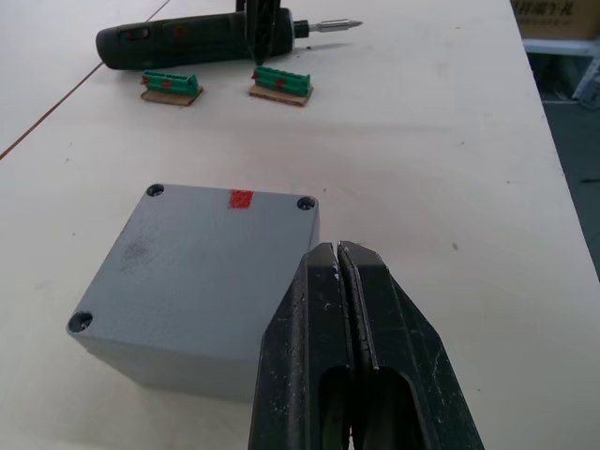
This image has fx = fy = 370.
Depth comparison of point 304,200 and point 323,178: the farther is point 323,178.
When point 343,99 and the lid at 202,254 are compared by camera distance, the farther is point 343,99.
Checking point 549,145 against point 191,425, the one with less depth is point 191,425.
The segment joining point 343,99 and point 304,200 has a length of 16.7 centimetres.
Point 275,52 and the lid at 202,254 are 25.2 centimetres apart.
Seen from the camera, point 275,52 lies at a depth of 32.8 centimetres.
